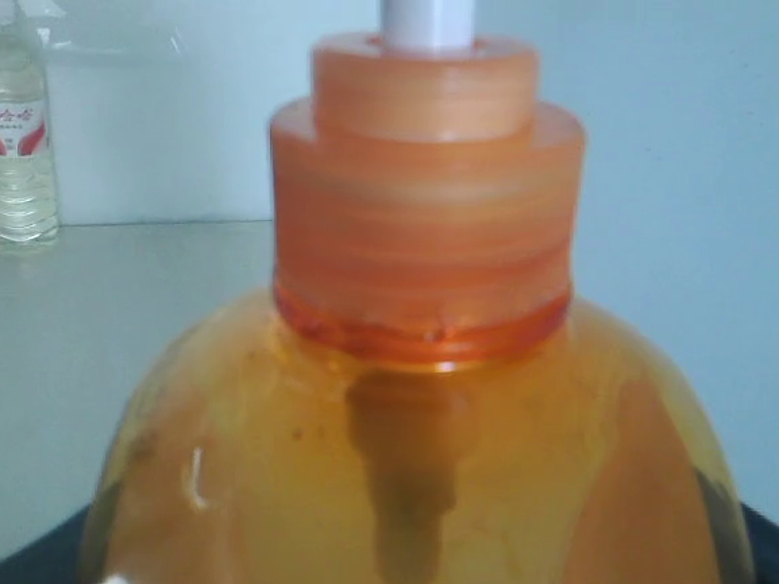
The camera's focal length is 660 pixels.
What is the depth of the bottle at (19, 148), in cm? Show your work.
Actual size ≈ 19.8 cm
Opposite edges: (19, 30), (19, 251)
Apparent size = 251 − 30 = 221 px
Distance from the camera = focal length × actual size ÷ apparent size = 660 × 19.8 ÷ 221 = 59.1 cm
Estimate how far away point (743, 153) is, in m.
0.43
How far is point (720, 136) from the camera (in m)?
0.45
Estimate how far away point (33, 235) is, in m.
0.64
